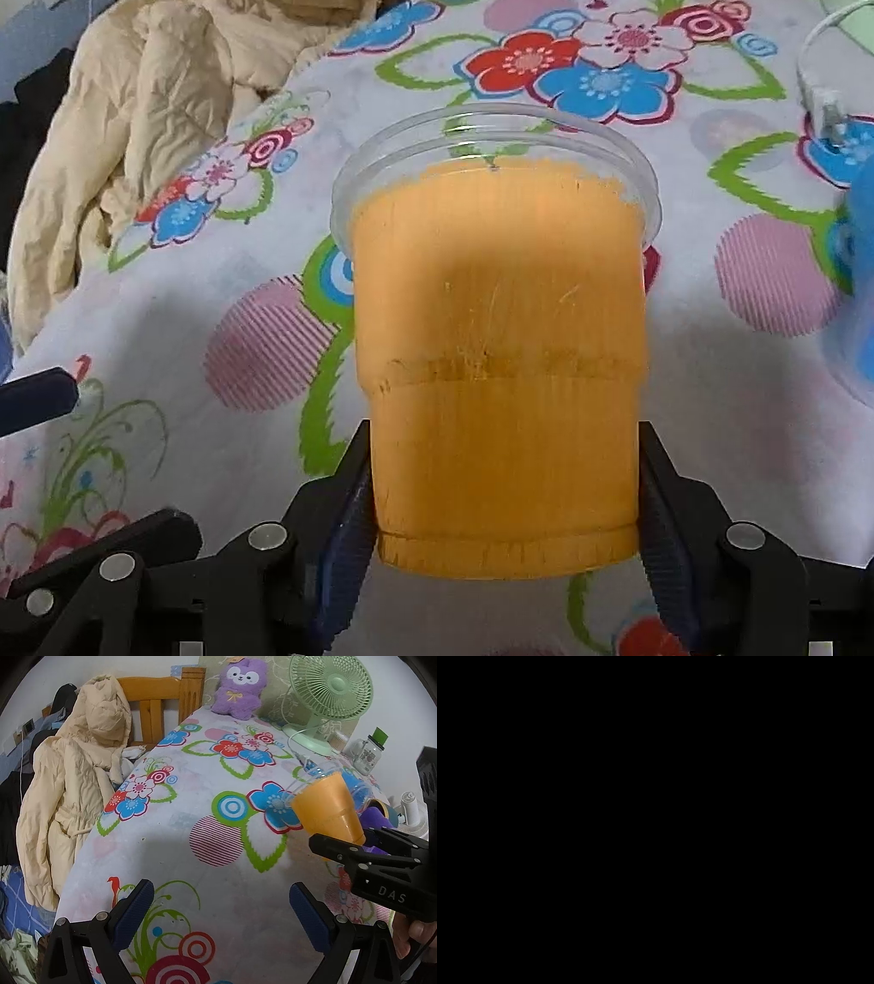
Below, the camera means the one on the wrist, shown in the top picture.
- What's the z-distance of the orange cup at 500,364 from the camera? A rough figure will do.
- 9 centimeters
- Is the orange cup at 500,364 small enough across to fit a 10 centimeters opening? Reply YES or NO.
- YES
